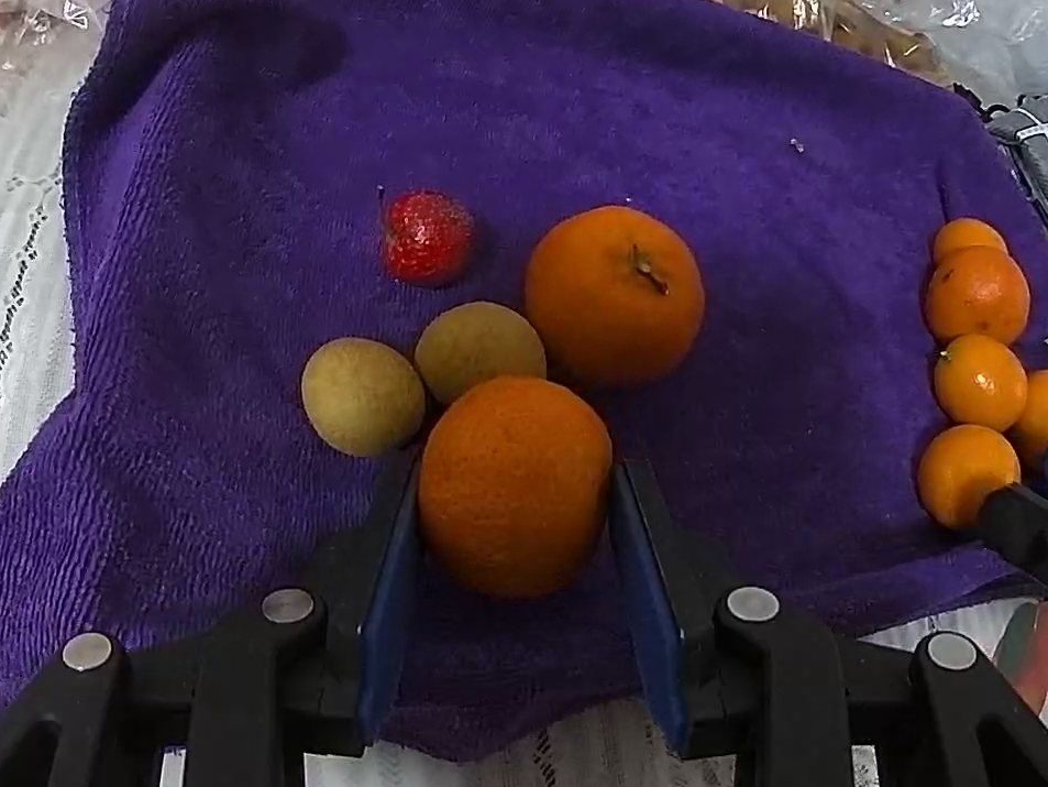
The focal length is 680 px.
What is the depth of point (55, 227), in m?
0.15
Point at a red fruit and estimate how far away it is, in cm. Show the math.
Position in the image: (428, 229)
Edges: (428, 190), (428, 285)
Apparent size = 285 − 190 = 95 px
Real size ≈ 2.2 cm
Distance from the camera = focal length × real size / apparent size = 680 × 2.2 / 95 = 15.7 cm
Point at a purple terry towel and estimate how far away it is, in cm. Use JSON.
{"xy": [294, 69], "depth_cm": 18.3}
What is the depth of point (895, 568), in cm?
12.5
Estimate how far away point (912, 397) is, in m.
0.20
